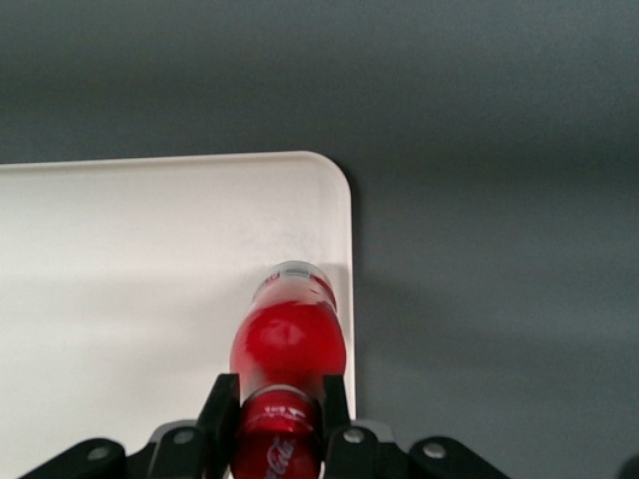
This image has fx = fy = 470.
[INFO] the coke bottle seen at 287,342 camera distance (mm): 182
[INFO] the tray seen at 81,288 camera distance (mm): 355
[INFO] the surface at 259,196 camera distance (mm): 342
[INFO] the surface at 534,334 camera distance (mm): 337
